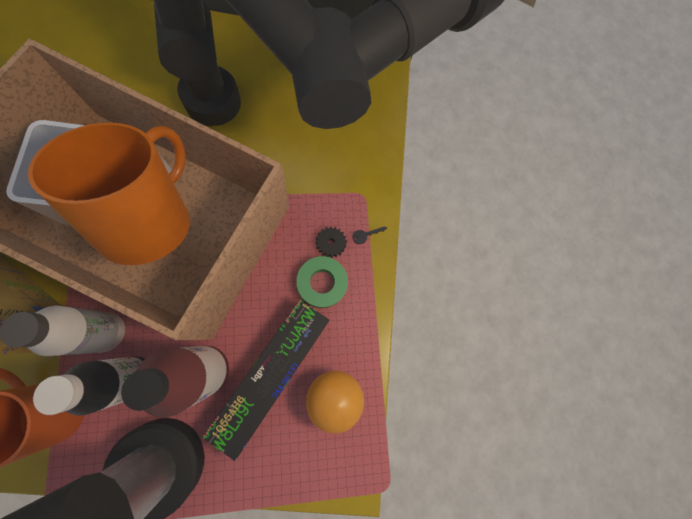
> What's farther from the viewpoint: the bottle at <175, 380> or the key at <363, 234>?
key
> For this image, determine the depth of the spot at pixel <107, 343>. (Unit: inches) A rough figure will do.
15
> depth from camera for the spot at pixel <131, 307>
(Unit: inches) A rough figure will do.
13
> Which object has the greater depth, the spot at pixel <490, 230> or the spot at pixel <184, 142>?
spot at pixel <490, 230>
> is the spot at pixel <422, 252> nearer to camera compared to the spot at pixel <151, 272>
Answer yes or no.
No
> distance the key at <363, 234> and the bottle at <175, 380>
(Unit: inches) A rough figure will do.
11
